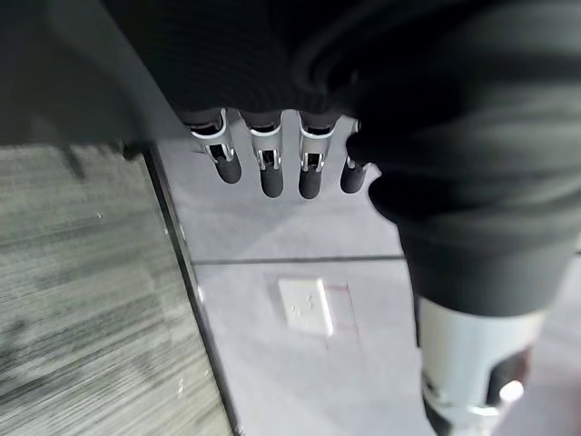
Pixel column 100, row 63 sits 166 mm from the camera.
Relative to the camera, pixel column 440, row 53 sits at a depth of 45 mm.
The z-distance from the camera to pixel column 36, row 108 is 204 mm.
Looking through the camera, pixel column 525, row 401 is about 259 mm away.
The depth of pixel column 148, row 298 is 609 mm.
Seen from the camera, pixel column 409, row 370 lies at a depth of 332 mm.
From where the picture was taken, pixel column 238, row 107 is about 82 mm away.
